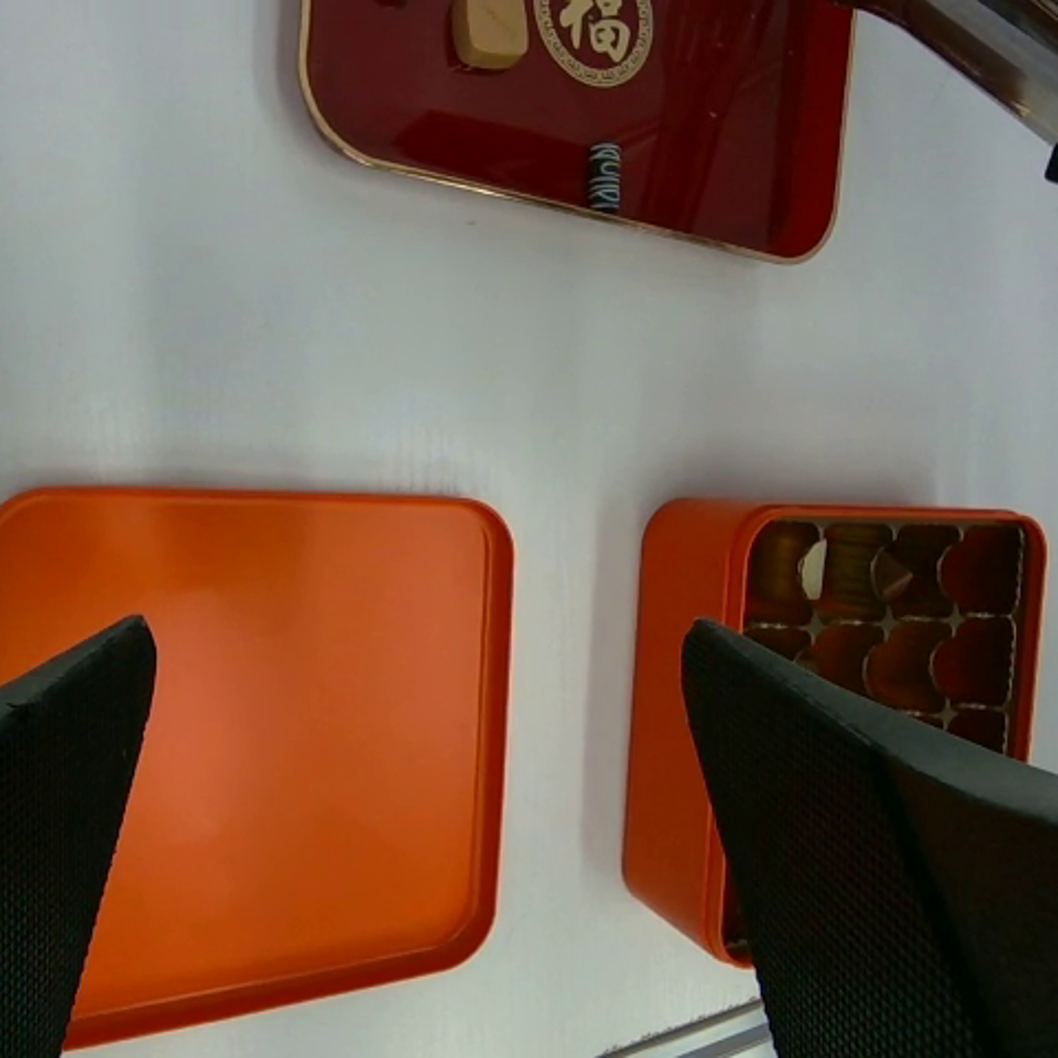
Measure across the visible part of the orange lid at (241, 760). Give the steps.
Physical span ~ 18.6 cm
Edges: (241, 494), (241, 1010)
Span in the image = 1010 - 494 = 516 px
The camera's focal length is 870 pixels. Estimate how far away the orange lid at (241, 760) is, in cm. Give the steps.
Depth = focal length * physical span / span in the image = 870 * 18.6 / 516 = 31.4 cm
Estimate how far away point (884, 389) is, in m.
0.420
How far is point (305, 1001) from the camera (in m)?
0.318
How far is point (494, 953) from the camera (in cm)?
35.8
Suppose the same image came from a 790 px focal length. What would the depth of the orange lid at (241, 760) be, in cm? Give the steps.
Depth = focal length * physical span / span in the image = 790 * 18.6 / 516 = 28.5 cm
